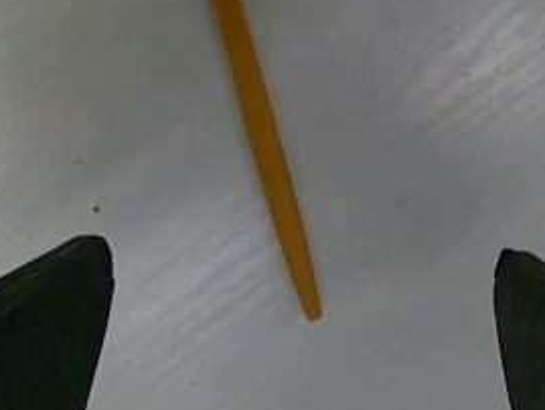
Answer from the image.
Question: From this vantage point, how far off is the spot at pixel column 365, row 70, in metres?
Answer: Roughly 0.22 meters.

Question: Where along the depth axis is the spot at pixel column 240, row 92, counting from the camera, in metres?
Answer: Around 0.22 meters.

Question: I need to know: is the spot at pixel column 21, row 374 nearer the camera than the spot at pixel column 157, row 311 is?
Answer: yes

